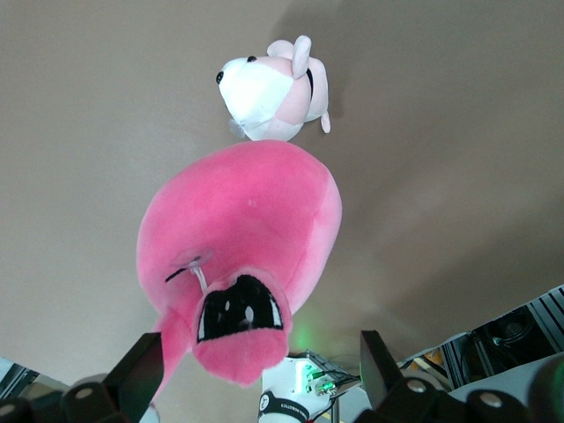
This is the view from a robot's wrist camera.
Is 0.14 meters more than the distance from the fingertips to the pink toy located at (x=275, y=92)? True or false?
False

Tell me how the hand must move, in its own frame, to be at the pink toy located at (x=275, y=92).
Right: 0.003 meters, then up: 0.168 meters, then forward: 0.240 meters

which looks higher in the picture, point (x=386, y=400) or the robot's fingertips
The robot's fingertips

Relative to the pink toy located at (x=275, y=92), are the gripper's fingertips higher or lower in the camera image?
Lower

